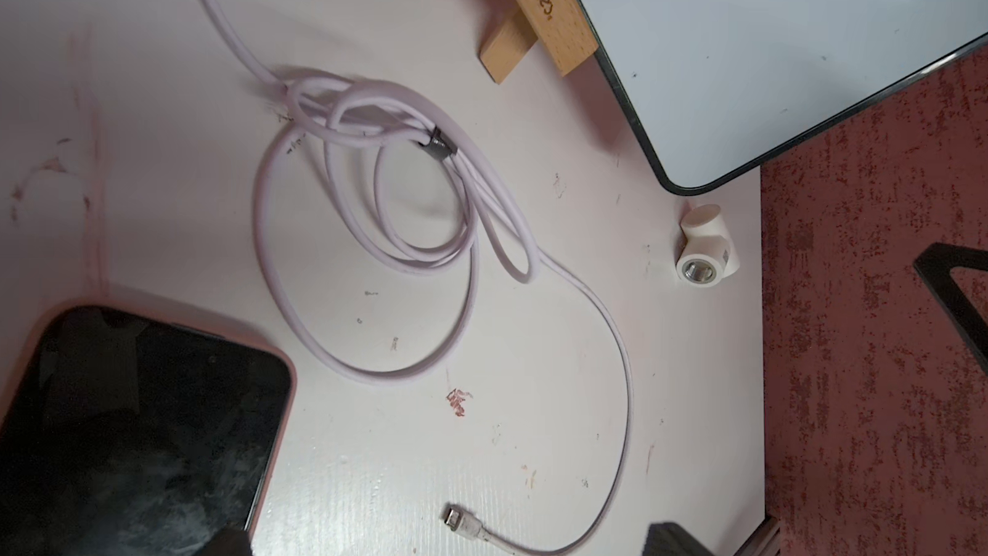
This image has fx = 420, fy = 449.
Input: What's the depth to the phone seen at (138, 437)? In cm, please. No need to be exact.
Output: The depth of the phone seen at (138, 437) is 13 cm.
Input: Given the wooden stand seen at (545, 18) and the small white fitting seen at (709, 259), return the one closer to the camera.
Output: When the wooden stand seen at (545, 18) and the small white fitting seen at (709, 259) are compared by distance to the camera, the closer is the wooden stand.
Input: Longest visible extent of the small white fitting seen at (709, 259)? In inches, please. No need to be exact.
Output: The overall length of the small white fitting seen at (709, 259) works out to 3 in.
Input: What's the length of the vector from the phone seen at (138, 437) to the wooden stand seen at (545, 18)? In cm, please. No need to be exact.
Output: The segment joining the phone seen at (138, 437) and the wooden stand seen at (545, 18) has a length of 22 cm.
